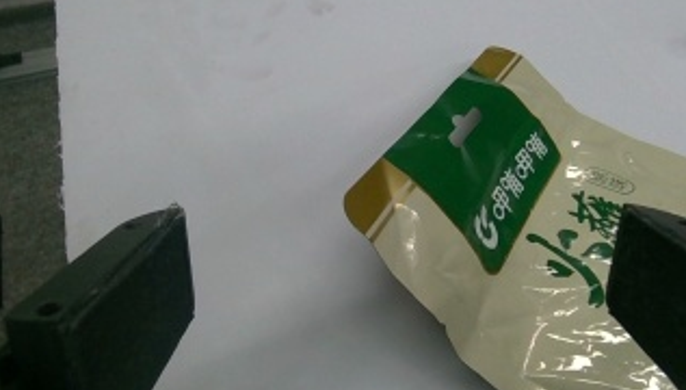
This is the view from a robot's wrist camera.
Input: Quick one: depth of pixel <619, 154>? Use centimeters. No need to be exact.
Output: It's roughly 18 centimeters from the lens.
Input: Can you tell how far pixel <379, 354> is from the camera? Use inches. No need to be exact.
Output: 5 inches, roughly.
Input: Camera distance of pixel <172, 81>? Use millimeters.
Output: I'd say 201 millimeters.
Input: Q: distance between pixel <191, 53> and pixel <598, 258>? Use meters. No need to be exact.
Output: They're about 0.18 meters apart.
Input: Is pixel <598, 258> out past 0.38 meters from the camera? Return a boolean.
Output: False
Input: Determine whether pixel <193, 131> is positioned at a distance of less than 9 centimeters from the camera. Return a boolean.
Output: False
